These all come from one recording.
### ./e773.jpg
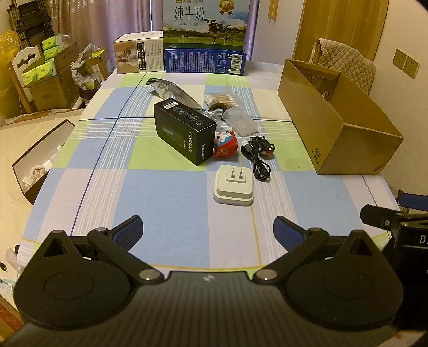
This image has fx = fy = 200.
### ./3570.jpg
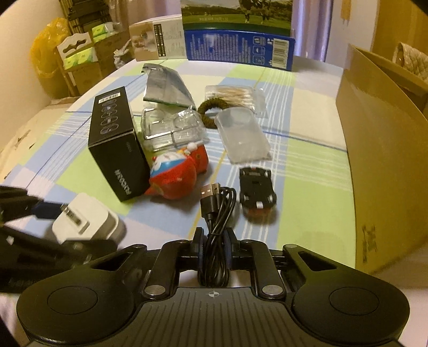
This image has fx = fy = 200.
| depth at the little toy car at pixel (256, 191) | 7 in |
